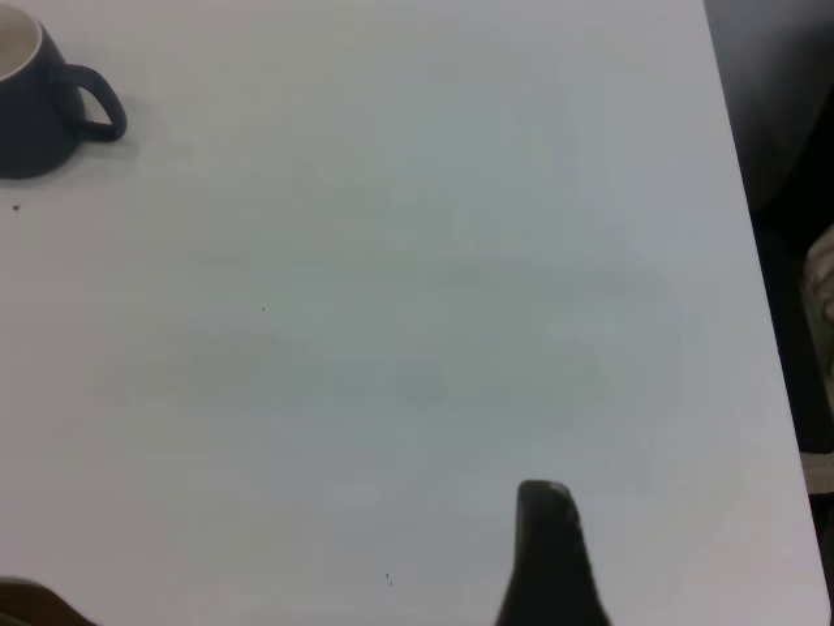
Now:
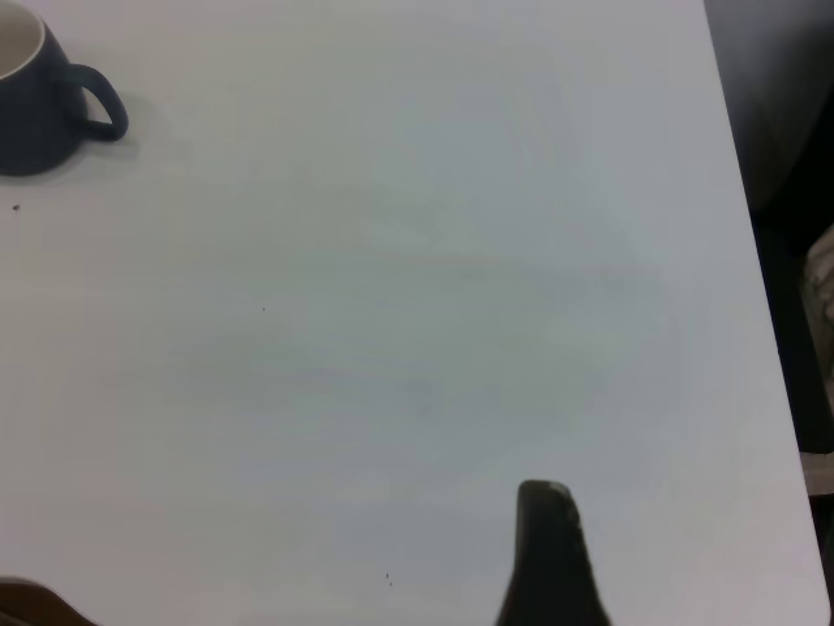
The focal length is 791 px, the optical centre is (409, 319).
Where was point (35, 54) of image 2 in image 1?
[34, 55]
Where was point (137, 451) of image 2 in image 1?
[136, 452]
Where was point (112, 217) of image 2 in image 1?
[111, 217]
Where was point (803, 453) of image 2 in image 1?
[803, 452]
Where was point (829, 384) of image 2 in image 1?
[828, 383]
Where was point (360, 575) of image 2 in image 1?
[359, 576]
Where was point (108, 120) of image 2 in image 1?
[107, 121]
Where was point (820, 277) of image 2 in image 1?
[820, 276]
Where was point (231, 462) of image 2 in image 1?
[230, 462]
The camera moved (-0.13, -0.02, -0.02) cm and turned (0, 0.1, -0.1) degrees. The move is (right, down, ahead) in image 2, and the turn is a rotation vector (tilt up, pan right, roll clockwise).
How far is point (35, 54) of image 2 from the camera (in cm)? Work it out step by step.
Same point in image 1: (34, 55)
Lens distortion: small
Without the rotation = (34, 55) rotated by (0, -0.1, 0.1) degrees = (33, 54)
Disparity in x = 33 - 35 = -2 px, too small to triangulate
Estimated depth ≈ 48.6 cm
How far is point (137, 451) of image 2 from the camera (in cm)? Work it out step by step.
Same point in image 1: (136, 452)
Lens distortion: small
Without the rotation = (136, 452) rotated by (0, -0.1, 0.1) degrees = (134, 452)
Disparity in x = 134 - 137 = -3 px, too small to triangulate
Estimated depth ≈ 46.9 cm
